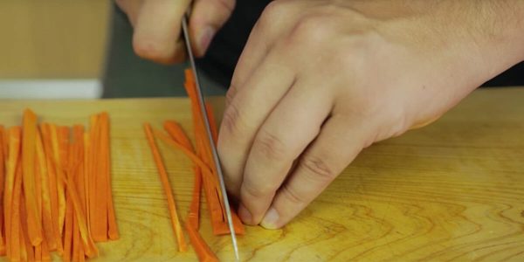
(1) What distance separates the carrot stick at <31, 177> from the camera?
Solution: approx. 576 mm
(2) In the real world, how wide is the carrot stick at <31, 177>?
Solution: approx. 6 mm
